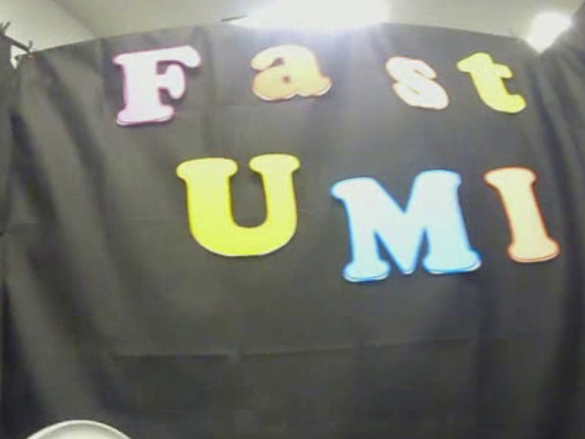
**how far away is the spot at pixel <70, 84> from the camera in this shot
Give it in m.**
1.43 m

**Could you estimate how far the spot at pixel <325, 136> is from the camera in m?**
1.43 m

**Where along the depth axis is the spot at pixel <34, 95>, counting from the camera in m?**
1.36 m

**Need to know how much deeper the spot at pixel <208, 16> is than the spot at pixel <108, 109>. Give it in m.**
1.99 m

**Tell me the distance from the viewpoint to the spot at pixel <399, 174>. Give it in m.**
1.38 m

**Need depth of the spot at pixel <353, 413> from the camera. Give it in m.**
1.06 m

